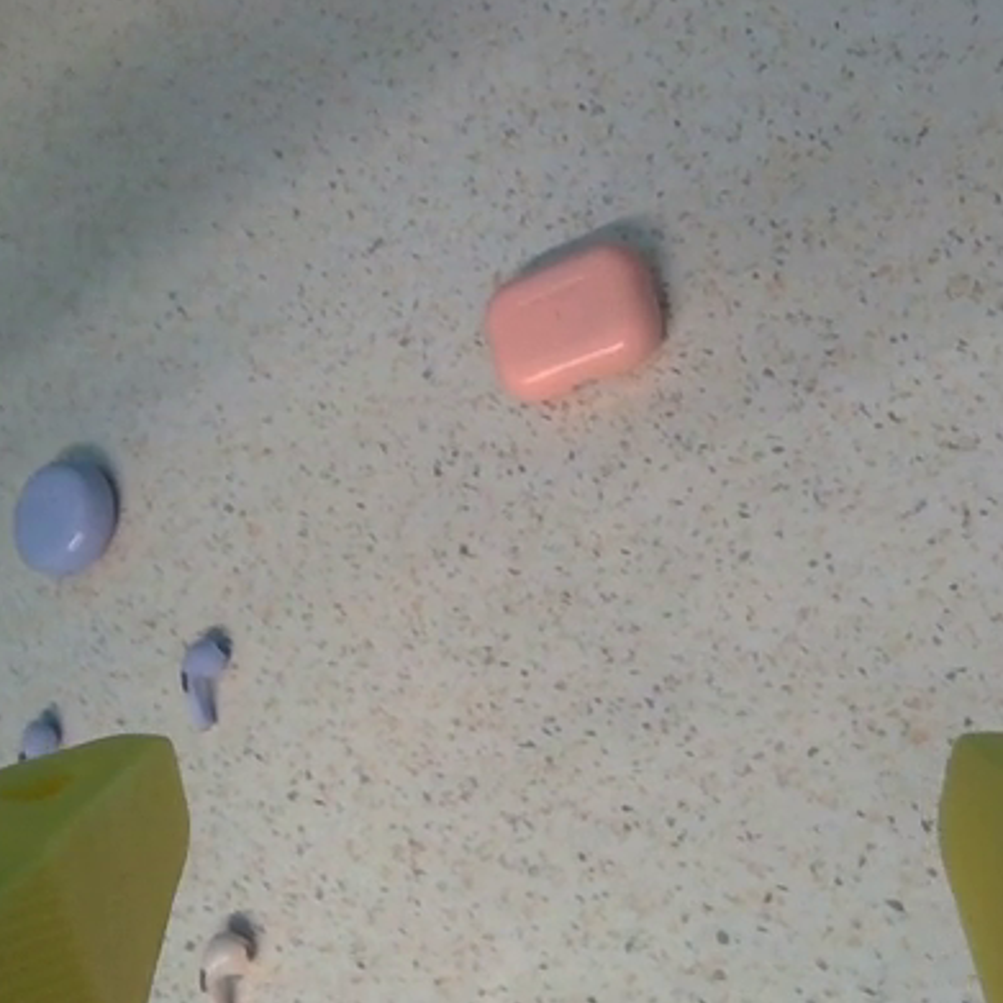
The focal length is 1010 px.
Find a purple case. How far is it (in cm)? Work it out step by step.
Position in the image: (65, 514)
Endpoints: (65, 463), (65, 575)
Apparent span = 575 - 463 = 112 px
Real span ≈ 4.7 cm
Depth = focal length · real span / apparent span = 1010 · 4.7 / 112 = 42.4 cm
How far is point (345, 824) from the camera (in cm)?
34.9
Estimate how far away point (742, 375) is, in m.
0.319
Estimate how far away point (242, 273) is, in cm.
42.6
